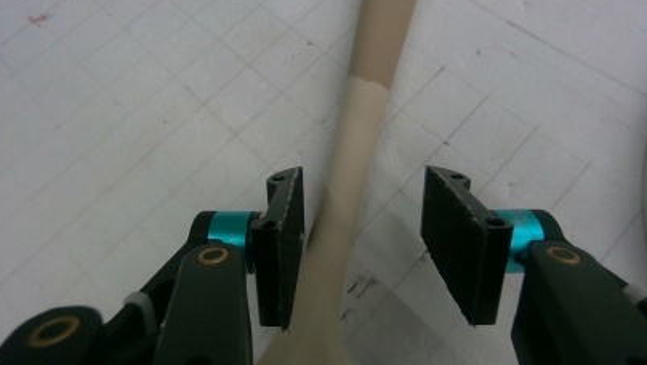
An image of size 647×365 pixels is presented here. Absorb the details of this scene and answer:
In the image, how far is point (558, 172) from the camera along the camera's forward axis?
4.44 inches

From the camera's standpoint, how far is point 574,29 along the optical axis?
0.421 ft

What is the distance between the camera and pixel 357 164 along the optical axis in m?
0.121

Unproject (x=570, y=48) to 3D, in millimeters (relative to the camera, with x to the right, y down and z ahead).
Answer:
(91, -49, 126)

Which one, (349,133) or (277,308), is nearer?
(277,308)

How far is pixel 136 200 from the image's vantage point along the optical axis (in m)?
0.128

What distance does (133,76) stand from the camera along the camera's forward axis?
0.146 metres

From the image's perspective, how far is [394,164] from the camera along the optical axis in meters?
0.120

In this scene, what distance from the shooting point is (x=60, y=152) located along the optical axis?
0.138m

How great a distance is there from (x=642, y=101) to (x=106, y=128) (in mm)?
197

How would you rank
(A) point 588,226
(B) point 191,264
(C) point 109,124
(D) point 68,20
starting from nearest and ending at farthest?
1. (B) point 191,264
2. (A) point 588,226
3. (C) point 109,124
4. (D) point 68,20

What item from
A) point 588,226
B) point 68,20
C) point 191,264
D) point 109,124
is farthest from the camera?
point 68,20

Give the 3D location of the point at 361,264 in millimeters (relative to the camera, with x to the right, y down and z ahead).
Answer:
(12, 26, 111)

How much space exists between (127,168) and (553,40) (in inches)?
6.59

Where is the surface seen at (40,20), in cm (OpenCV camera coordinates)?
(-13.2, -7.6, 16.3)

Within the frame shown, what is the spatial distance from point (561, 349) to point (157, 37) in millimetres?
171

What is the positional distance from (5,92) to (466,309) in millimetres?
197

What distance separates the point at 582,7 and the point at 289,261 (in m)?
0.146

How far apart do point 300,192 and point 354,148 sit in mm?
37

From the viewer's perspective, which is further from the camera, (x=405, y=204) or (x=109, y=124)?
(x=109, y=124)

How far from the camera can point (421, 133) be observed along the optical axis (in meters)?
0.123

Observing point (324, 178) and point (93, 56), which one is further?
point (93, 56)

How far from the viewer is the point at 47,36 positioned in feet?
0.522
